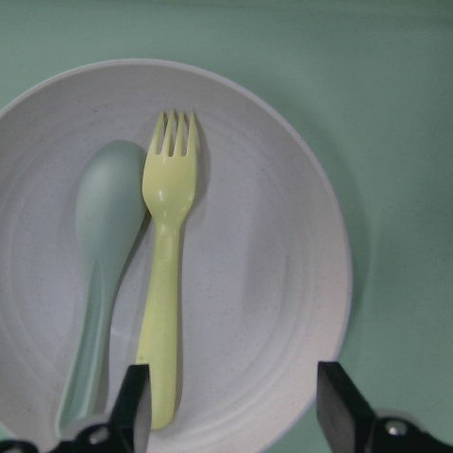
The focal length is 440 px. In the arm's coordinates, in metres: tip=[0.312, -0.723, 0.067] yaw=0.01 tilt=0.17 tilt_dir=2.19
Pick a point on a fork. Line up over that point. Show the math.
Fork: at (170, 167)
Going straight down, the gripper lands at: (237, 347)
Offset right in the picture ≈ -0.028 m
Offset up in the picture ≈ 0.089 m
Picture right, in the arm's axes = (cos(yaw), sin(yaw)) = (cos(0.01), sin(0.01)) = (1.000, 0.010)
Picture up, in the arm's axes = (-sin(yaw), cos(yaw)) = (-0.010, 1.000)
Move = offset right × picture right + offset up × picture up = -0.028 × (1.000, 0.010) + 0.089 × (-0.010, 1.000) = (-0.029, 0.089) m
New position = tip + move = (0.312, -0.723) + (-0.029, 0.089) = (0.283, -0.634) m
Length of the move = √((-0.029)² + 0.089²) = 0.094 m
Lined up to begin with (within 0.02 m)? 0.094 ≥ 0.02, so no
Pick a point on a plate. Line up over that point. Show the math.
Plate: at (266, 268)
Going straight down, the gripper lands at: (237, 347)
Offset right in the picture ≈ 0.015 m
Offset up in the picture ≈ 0.039 m
Picture right, in the arm's axes = (cos(yaw), sin(yaw)) = (cos(0.01), sin(0.01)) = (1.000, 0.010)
Picture up, in the arm's axes = (-sin(yaw), cos(yaw)) = (-0.010, 1.000)
Move = offset right × picture right + offset up × picture up = 0.015 × (1.000, 0.010) + 0.039 × (-0.010, 1.000) = (0.015, 0.039) m
New position = tip + move = (0.312, -0.723) + (0.015, 0.039) = (0.327, -0.684) m
Length of the move = √(0.015² + 0.039²) = 0.042 m
Lined up to begin with (within 0.02 m)? 0.042 ≥ 0.02, so no
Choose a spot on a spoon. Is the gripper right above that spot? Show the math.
Spoon: at (110, 208)
Going straight down, the gripper lands at: (237, 347)
Offset right in the picture ≈ -0.058 m
Offset up in the picture ≈ 0.071 m
Picture right, in the arm's axes = (cos(yaw), sin(yaw)) = (cos(0.01), sin(0.01)) = (1.000, 0.010)
Picture up, in the arm's axes = (-sin(yaw), cos(yaw)) = (-0.010, 1.000)
Move = offset right × picture right + offset up × picture up = -0.058 × (1.000, 0.010) + 0.071 × (-0.010, 1.000) = (-0.059, 0.070) m
New position = tip + move = (0.312, -0.723) + (-0.059, 0.070) = (0.253, -0.653) m
Length of the move = √((-0.059)² + 0.070²) = 0.092 m
Lined up (within 0.02 m)? 0.092 ≥ 0.02, so no
